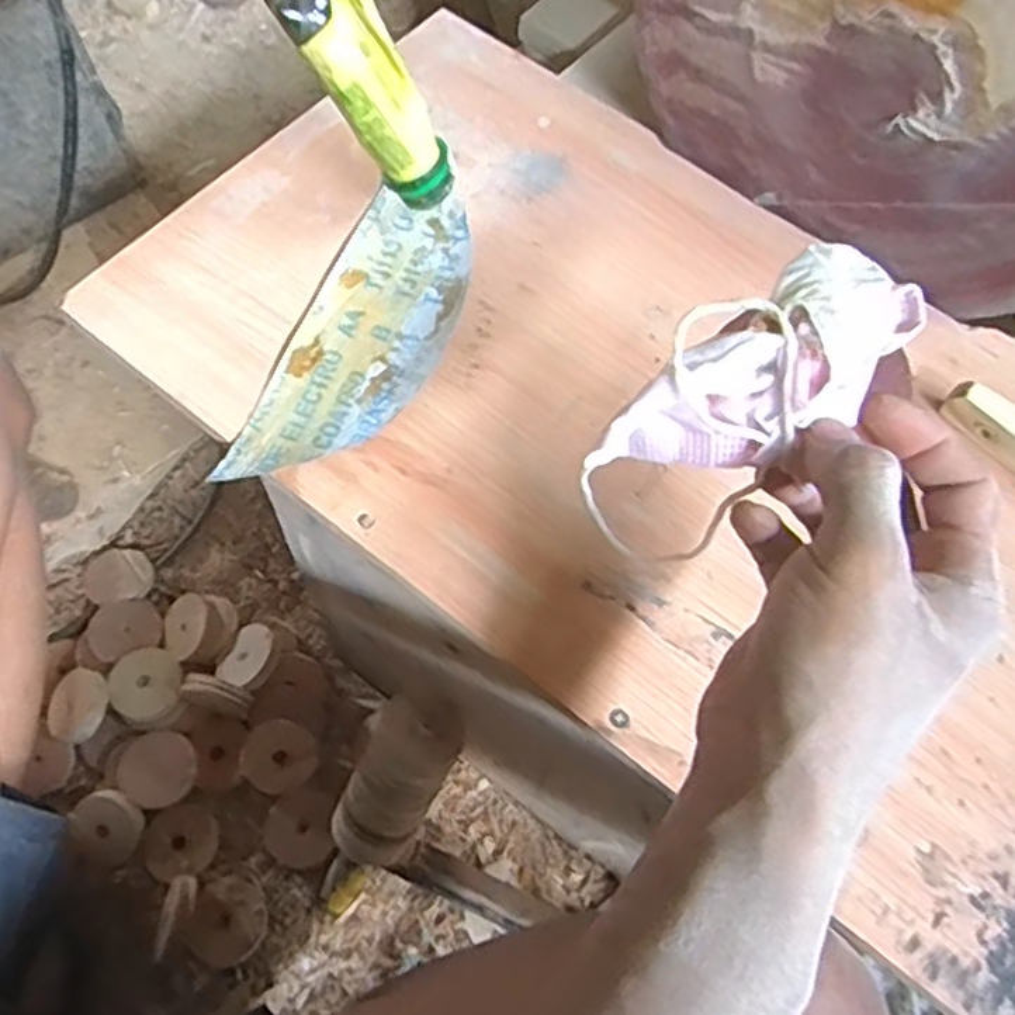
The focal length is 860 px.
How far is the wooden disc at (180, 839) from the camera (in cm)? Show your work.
Edges: (169, 807), (169, 883)
Actual span ≈ 5.3 cm
Span in pixels = 883 - 807 = 76 px
Distance from the camera = focal length × actual span / span in pixels = 860 × 5.3 / 76 = 60.0 cm
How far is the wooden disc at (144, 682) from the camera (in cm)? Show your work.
Edges: (141, 648), (141, 726)
Actual span ≈ 5.8 cm
Span in pixels = 726 - 648 = 78 px
Distance from the camera = focal length × actual span / span in pixels = 860 × 5.8 / 78 = 63.9 cm
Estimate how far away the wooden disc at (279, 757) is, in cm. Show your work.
Edges: (239, 757), (319, 757)
Actual span ≈ 5.7 cm
Span in pixels = 319 - 239 = 80 px
Distance from the camera = focal length × actual span / span in pixels = 860 × 5.7 / 80 = 61.3 cm
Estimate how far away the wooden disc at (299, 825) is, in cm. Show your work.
Edges: (298, 789), (298, 871)
Actual span ≈ 5.7 cm
Span in pixels = 871 - 789 = 82 px
Distance from the camera = focal length × actual span / span in pixels = 860 × 5.7 / 82 = 59.8 cm
